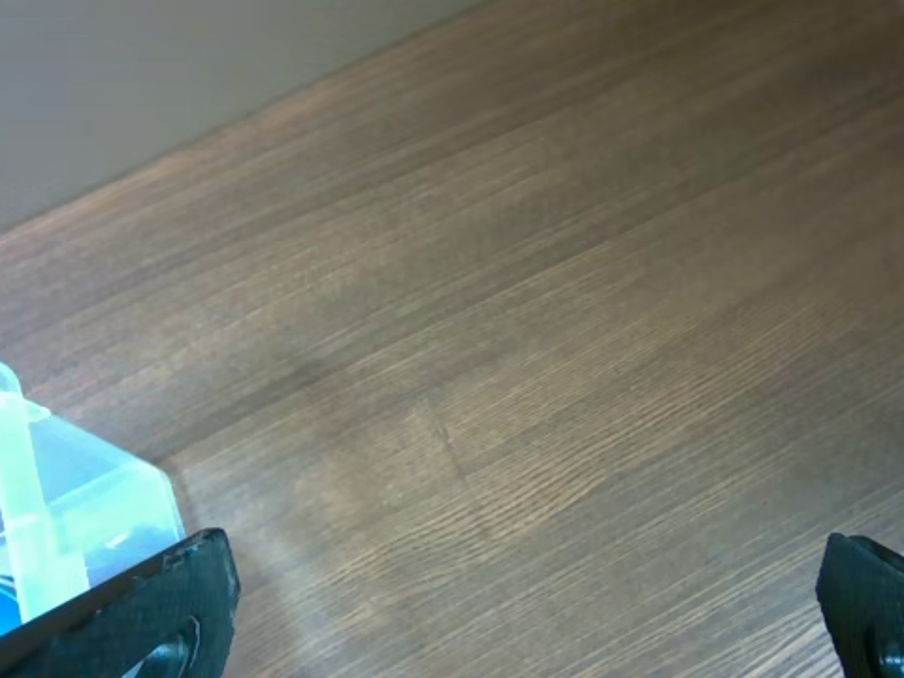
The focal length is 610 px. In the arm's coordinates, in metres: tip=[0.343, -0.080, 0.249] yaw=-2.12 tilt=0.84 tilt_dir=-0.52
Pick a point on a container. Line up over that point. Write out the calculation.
Container: pixel (61, 505)
Spot straight below the gripper: (559, 591)
Error right in the picture ≈ -0.211 m
Error up in the picture ≈ 0.031 m
Picture right, in the arm's axes = (cos(yaw), sin(yaw)) = (cos(-2.12), sin(-2.12)) = (-0.522, -0.853)
Picture up, in the arm's axes = (-sin(yaw), cos(yaw)) = (0.853, -0.522)
Move = error right × picture right + error up × picture up = -0.211 × (-0.522, -0.853) + 0.031 × (0.853, -0.522) = (0.137, 0.164) m
Target = tip + move = (0.343, -0.080) + (0.137, 0.164) = (0.480, 0.084) m
Length of the move = √(0.137² + 0.164²) = 0.214 m
Lined up already (within 0.02 m)? 0.214 ≥ 0.02, so no
